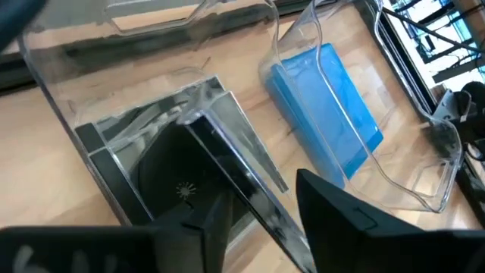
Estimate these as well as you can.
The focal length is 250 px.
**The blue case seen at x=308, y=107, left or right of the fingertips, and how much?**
Close to 76 mm to the right.

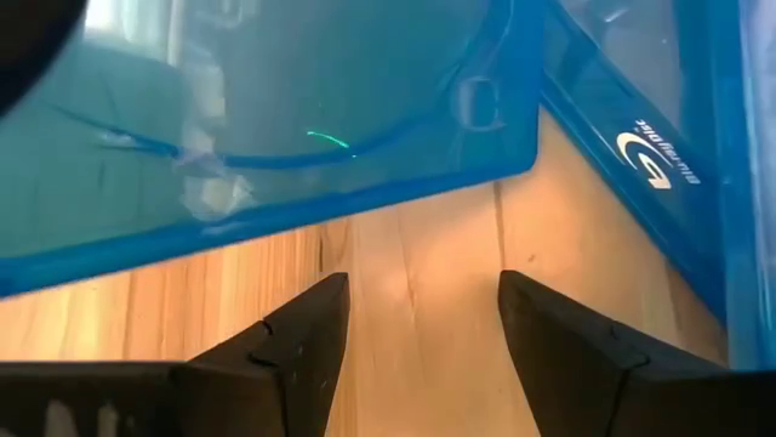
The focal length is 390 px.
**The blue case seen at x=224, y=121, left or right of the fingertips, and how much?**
Close to 71 mm to the left.

